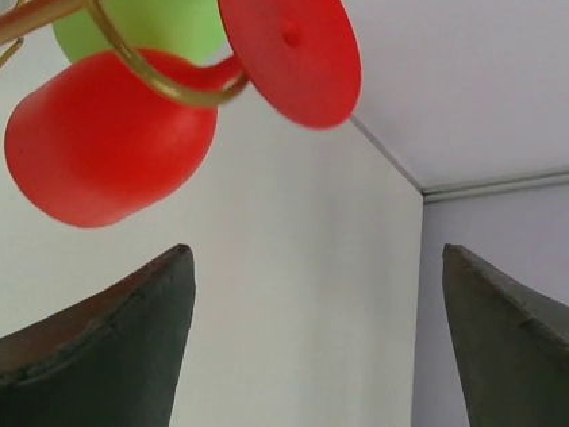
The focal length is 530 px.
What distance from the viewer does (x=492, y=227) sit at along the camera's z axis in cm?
105.0

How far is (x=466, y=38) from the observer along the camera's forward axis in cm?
72.3

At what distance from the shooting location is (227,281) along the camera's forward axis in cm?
62.5

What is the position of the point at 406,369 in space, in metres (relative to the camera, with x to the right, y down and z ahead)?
(0.223, 0.284, 0.956)

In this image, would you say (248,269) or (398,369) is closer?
(248,269)

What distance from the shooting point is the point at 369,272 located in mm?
892

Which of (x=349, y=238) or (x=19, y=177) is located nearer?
(x=19, y=177)

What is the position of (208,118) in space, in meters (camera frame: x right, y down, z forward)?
(-0.034, -0.044, 0.243)

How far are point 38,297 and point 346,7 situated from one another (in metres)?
0.53

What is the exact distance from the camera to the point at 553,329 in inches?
3.28

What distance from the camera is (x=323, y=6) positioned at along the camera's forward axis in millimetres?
197

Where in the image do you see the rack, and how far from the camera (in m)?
(25,20), 0.200 m

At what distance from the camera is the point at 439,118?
2.980 feet

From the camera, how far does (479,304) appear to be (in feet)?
0.37

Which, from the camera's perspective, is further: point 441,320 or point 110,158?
point 441,320

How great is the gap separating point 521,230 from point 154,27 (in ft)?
3.04

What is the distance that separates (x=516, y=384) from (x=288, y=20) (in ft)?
0.47

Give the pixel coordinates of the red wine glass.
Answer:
(106, 152)

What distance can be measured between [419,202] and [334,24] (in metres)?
0.94
